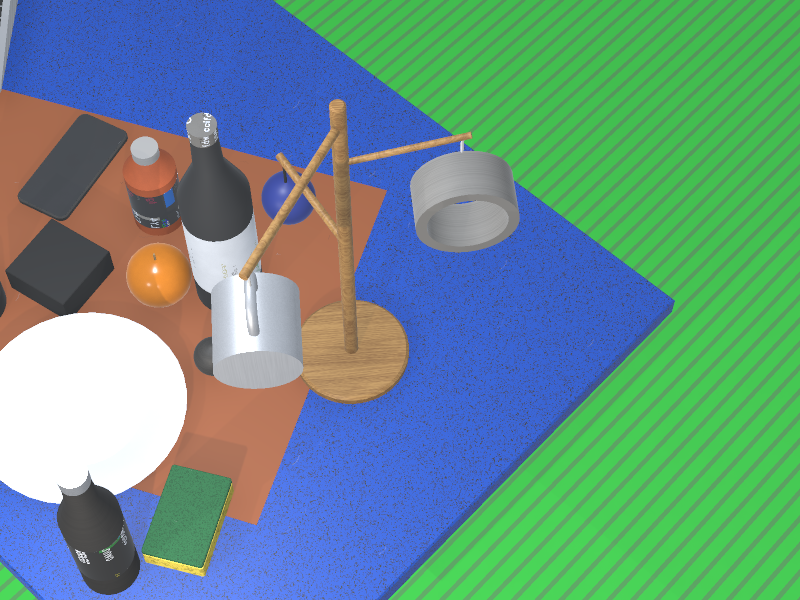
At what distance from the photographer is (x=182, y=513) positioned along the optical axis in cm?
166.4

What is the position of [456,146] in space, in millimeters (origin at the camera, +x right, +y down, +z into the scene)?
(67, -183, 1935)

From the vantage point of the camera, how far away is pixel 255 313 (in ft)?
4.481

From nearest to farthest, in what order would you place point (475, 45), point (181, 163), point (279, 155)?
1. point (279, 155)
2. point (181, 163)
3. point (475, 45)

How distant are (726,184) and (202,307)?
52.01 inches

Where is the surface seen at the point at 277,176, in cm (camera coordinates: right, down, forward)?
(-12.6, -12.7, 167.3)

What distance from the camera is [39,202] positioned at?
1.885 metres

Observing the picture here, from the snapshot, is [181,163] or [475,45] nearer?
[181,163]

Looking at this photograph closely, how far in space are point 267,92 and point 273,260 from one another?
0.792 ft

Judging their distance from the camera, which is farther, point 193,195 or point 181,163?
point 181,163

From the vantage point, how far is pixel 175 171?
1806 millimetres

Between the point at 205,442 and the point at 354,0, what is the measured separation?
1520mm

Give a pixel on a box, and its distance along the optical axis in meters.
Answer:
(60, 269), 1.803 meters

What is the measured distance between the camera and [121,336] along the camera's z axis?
70.46 inches

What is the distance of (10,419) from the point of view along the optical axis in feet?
5.721

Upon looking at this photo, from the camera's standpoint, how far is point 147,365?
5.819 feet

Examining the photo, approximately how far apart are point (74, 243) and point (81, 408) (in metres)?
0.193

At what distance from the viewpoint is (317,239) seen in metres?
1.868
